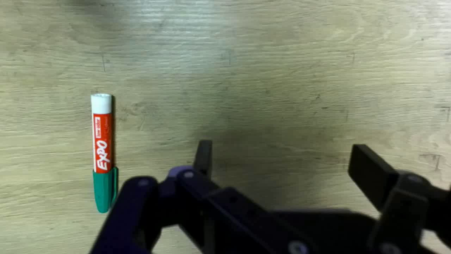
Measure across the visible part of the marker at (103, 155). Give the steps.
True size ~ 13.4 cm
Endpoints: (102, 93), (105, 212)
Size in pixels = sqrt((105 - 102)**2 + (212 - 93)**2) = 119 px
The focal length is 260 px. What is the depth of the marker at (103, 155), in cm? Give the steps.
Depth = focal length * true size / size in pixels = 260 * 13.4 / 119 = 29.3 cm
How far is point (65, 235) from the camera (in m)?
0.308
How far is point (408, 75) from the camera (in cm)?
28.5
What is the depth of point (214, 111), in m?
0.280
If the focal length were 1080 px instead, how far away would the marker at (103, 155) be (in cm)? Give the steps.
Depth = focal length * true size / size in pixels = 1080 * 13.4 / 119 = 121.6 cm
